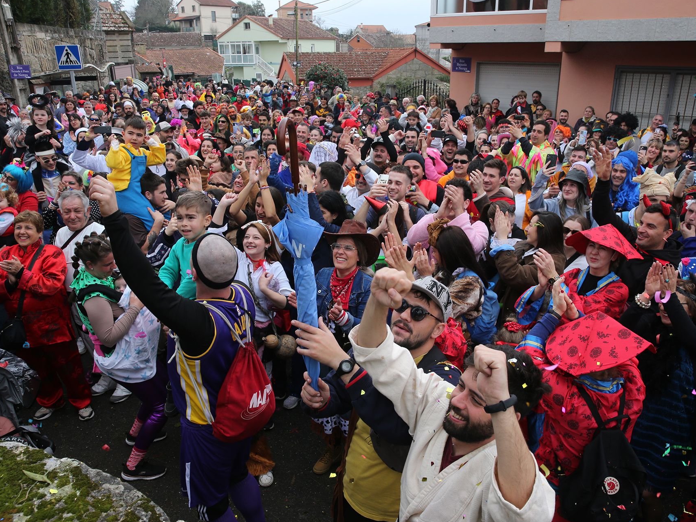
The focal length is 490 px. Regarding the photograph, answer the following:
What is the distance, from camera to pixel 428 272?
3414 mm

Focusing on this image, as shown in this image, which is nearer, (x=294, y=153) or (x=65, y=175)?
(x=294, y=153)

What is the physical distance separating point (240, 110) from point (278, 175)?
1257cm

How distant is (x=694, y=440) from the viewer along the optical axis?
367 centimetres

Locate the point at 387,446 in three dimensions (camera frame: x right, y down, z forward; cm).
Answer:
(19, 88, 230)

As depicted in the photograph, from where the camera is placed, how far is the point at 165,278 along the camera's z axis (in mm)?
4193

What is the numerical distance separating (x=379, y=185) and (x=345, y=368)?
10.9 ft

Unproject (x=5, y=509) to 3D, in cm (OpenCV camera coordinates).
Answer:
(-104, 76, 152)

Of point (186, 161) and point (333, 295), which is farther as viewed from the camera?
point (186, 161)

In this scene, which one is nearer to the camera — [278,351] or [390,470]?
[390,470]

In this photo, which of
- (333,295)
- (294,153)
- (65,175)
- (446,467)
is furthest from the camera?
(65,175)

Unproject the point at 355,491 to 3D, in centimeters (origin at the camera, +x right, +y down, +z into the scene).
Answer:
(4, 120, 253)

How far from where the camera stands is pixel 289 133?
2775 mm

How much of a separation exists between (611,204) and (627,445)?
101 inches

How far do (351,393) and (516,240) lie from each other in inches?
122

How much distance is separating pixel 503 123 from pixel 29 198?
9.92 meters

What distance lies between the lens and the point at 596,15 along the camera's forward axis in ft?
43.3

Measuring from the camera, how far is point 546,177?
681 cm

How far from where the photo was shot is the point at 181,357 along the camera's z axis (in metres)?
2.68

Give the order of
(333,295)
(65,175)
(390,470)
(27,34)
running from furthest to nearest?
(27,34), (65,175), (333,295), (390,470)

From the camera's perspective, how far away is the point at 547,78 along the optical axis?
1677 cm

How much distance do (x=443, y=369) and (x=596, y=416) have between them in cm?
87

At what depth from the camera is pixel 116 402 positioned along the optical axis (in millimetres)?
4993
